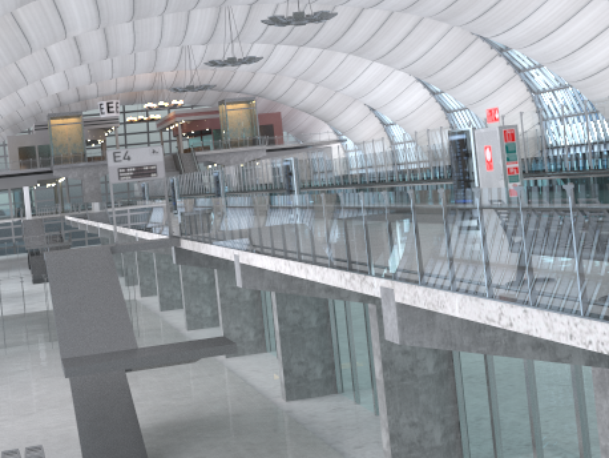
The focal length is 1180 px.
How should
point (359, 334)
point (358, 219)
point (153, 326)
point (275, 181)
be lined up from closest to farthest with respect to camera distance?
point (358, 219), point (359, 334), point (275, 181), point (153, 326)

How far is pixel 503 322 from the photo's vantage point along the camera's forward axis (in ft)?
35.9

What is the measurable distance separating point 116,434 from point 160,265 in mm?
35141

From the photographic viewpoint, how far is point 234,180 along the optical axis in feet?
189

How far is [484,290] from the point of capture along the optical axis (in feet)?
36.9

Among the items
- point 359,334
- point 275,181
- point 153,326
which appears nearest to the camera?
point 359,334

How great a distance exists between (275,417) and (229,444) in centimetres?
280

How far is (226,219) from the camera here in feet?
80.8

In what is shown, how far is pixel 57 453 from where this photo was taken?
1198 inches

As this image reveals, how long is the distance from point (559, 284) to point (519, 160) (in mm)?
9679

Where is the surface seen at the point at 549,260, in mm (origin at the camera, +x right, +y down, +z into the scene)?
(2045, 260, 9777)

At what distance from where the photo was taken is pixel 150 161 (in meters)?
33.3

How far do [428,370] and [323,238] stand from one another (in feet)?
28.4

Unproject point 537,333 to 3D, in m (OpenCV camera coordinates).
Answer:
(2.03, 0.90, 10.22)

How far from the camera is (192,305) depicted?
176 ft

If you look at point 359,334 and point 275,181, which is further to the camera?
point 275,181

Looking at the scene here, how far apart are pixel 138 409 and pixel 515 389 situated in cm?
1606

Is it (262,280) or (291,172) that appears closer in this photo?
(262,280)

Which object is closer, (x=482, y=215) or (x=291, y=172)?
(x=482, y=215)

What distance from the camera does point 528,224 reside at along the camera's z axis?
33.1ft

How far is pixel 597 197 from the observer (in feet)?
29.0

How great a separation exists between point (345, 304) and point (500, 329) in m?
18.4

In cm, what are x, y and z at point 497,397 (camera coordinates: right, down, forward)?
(374, 324, 2283)
